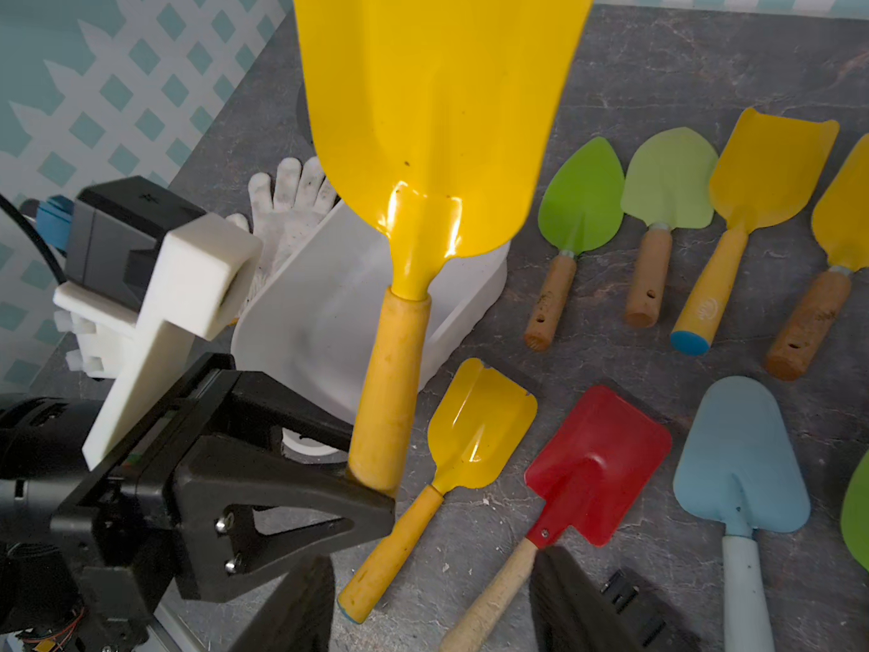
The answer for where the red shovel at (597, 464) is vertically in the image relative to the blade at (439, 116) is down.
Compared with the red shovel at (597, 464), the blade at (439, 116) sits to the left in the photo.
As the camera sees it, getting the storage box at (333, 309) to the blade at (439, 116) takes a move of 4 in right, 1 in up and 12 in back.
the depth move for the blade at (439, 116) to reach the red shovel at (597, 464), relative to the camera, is farther
